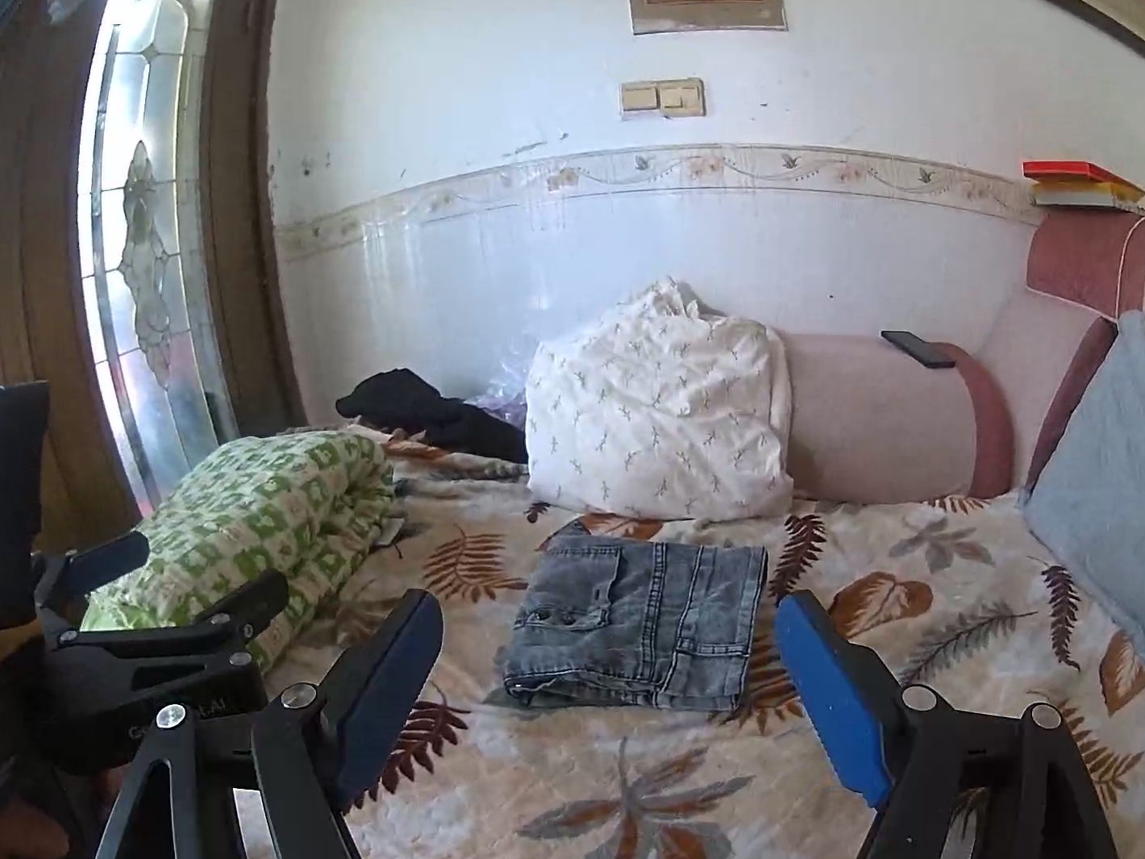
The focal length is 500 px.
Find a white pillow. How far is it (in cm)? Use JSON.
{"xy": [658, 412], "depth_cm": 68.9}
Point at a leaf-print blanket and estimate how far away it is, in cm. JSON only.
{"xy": [515, 838], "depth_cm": 27.8}
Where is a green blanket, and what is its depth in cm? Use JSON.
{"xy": [295, 502], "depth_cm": 47.3}
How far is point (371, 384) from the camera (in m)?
0.965
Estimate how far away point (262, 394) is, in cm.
109.1
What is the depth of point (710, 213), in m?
0.884
